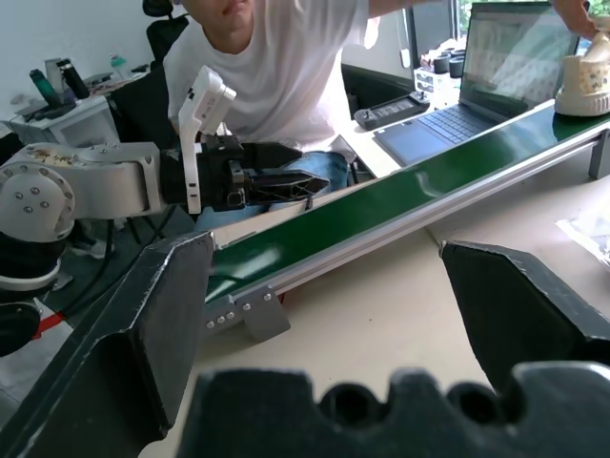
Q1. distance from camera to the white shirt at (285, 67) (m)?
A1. Depth: 0.804 m.

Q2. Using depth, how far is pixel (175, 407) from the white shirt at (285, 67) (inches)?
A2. My estimate is 32.5 in.

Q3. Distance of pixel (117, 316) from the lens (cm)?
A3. Pixel (117, 316) sits about 6.1 cm away.

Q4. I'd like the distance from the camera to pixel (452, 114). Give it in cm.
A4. The depth is 100.9 cm.

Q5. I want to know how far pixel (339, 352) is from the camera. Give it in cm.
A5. Maybe 35.9 cm.

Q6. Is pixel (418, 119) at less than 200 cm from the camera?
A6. Yes

